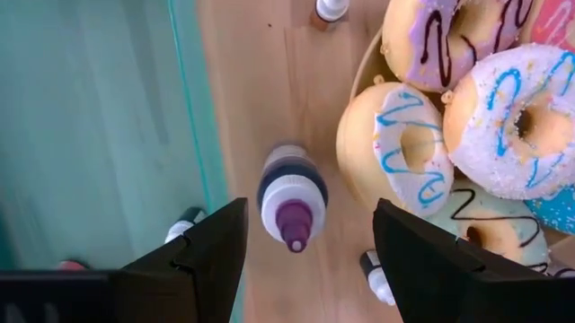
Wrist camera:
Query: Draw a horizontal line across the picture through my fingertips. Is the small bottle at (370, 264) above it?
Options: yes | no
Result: no
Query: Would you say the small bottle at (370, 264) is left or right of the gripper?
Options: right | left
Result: right
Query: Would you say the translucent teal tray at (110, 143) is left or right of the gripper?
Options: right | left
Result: left
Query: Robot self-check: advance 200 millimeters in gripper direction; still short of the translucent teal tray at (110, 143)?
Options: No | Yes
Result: No
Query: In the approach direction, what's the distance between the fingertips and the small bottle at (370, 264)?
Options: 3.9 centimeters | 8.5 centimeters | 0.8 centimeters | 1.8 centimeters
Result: 8.5 centimeters
